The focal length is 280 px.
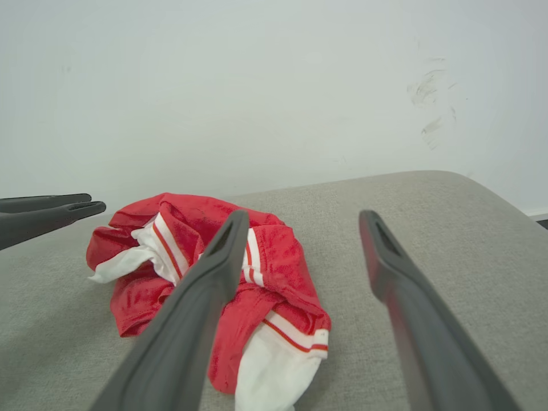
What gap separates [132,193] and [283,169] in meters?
0.37

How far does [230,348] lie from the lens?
0.20 m

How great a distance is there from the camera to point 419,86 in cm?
56.0

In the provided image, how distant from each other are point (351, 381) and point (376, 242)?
17.1 cm

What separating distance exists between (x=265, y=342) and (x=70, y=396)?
0.562 feet

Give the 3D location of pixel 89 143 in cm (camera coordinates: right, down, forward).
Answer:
(-40.8, -13.9, 64.7)

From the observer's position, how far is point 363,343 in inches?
8.85

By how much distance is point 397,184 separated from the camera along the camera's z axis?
0.45 meters

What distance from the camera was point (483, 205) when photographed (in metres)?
0.36

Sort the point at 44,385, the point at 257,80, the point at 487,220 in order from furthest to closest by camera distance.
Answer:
the point at 257,80
the point at 487,220
the point at 44,385

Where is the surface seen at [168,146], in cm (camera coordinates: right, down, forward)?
(-23.4, -13.4, 64.4)

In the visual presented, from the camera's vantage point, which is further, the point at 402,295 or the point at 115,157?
the point at 115,157

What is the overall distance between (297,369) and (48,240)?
18.82 inches

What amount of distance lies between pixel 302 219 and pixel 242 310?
7.52 inches

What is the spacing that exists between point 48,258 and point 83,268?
8.3cm

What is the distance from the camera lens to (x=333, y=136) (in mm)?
620

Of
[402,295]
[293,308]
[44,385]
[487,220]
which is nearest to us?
[402,295]

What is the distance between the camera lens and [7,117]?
24.57 inches

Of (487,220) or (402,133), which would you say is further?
(402,133)

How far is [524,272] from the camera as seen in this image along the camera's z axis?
0.26 metres

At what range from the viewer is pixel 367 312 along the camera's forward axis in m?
0.25

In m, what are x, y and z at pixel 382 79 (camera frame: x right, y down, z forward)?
(0.228, -0.265, 0.557)

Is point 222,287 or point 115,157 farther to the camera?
point 115,157
